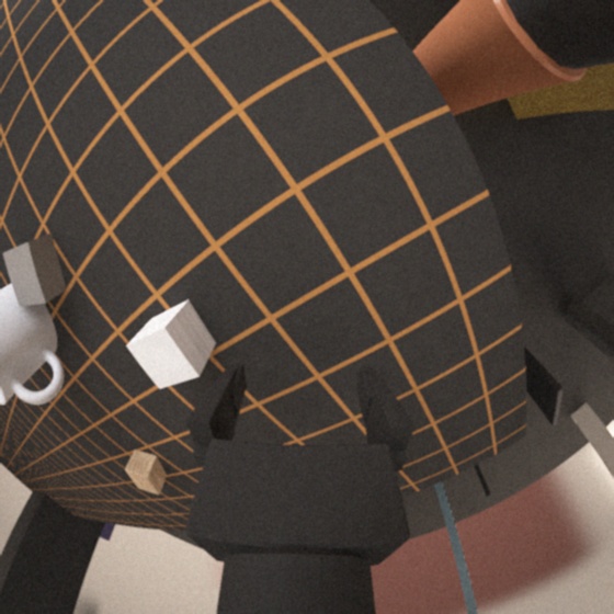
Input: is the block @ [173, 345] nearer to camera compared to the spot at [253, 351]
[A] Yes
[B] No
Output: [A]
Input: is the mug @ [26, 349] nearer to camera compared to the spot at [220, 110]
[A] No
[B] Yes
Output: [A]
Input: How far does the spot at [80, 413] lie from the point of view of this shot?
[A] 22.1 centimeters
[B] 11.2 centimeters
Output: [A]
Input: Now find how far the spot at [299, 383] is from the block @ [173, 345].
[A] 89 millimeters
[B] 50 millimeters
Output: [A]
